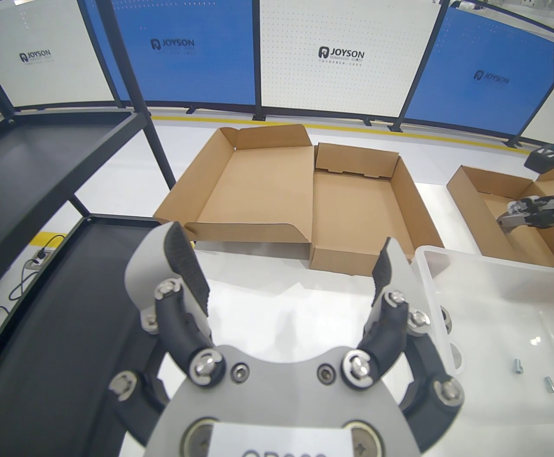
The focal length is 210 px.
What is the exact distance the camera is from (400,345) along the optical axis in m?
0.067

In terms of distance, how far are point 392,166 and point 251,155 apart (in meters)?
0.359

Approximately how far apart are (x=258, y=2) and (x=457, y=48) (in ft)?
5.365

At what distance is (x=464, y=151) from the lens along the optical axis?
6.270 feet

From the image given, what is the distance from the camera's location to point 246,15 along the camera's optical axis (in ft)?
4.796

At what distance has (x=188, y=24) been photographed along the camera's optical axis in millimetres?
1487

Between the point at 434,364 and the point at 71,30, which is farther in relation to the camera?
the point at 71,30

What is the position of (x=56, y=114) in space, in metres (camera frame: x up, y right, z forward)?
(0.255, -0.483, 0.415)

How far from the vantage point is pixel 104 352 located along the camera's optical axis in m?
0.419

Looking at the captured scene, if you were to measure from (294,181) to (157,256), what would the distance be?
1.211 ft

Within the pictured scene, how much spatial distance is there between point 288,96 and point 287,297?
2148mm

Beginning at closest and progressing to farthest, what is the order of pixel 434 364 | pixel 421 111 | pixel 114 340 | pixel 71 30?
pixel 434 364
pixel 114 340
pixel 71 30
pixel 421 111

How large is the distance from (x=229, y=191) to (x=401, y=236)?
36.5cm

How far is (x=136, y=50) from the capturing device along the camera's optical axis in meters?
1.594

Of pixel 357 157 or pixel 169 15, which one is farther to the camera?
pixel 169 15

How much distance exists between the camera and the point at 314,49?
1.648 m

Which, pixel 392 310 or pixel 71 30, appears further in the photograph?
pixel 71 30

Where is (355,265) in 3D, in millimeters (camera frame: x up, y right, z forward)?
(-58, 131, 334)

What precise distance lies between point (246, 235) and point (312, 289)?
0.460 feet

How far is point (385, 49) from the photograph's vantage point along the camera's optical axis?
62.86 inches

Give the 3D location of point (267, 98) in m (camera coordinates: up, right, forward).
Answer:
(1.263, -0.067, 1.971)

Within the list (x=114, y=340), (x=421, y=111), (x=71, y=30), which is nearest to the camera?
(x=114, y=340)

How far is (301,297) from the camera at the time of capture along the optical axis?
330 millimetres
